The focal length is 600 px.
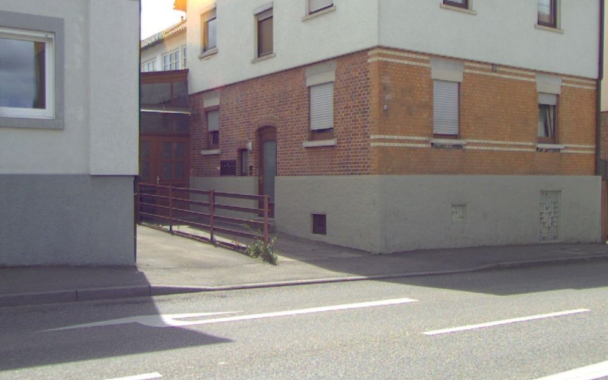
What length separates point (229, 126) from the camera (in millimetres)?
18010

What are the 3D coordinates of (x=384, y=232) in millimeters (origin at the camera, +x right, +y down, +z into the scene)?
(1706, 872, 13425)

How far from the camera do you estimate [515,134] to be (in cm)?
1643

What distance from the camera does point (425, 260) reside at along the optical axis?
12.5 m

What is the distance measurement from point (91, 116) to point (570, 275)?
8.74 metres

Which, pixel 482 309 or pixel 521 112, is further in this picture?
pixel 521 112

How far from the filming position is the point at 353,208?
1373cm

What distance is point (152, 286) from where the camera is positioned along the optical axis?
7.95 meters

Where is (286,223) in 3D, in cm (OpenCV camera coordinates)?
(-47, 82, 1564)

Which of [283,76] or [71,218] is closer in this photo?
[71,218]

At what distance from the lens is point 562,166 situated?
17752 millimetres

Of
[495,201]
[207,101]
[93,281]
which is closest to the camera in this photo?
[93,281]

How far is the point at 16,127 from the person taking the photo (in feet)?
28.2

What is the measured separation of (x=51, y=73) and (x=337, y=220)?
7415 millimetres

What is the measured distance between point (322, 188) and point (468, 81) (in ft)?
14.3

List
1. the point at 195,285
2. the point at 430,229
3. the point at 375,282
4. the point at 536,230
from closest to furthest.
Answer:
the point at 195,285, the point at 375,282, the point at 430,229, the point at 536,230

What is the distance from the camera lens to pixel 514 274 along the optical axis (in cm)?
1135

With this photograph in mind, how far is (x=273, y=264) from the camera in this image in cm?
1093

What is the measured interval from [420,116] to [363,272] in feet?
16.2

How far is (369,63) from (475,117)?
3.55 m

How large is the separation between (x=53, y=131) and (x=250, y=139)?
8.53 m

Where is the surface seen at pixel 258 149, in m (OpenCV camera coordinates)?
(-1.31, -1.12, 17.03)

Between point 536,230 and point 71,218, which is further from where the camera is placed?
point 536,230
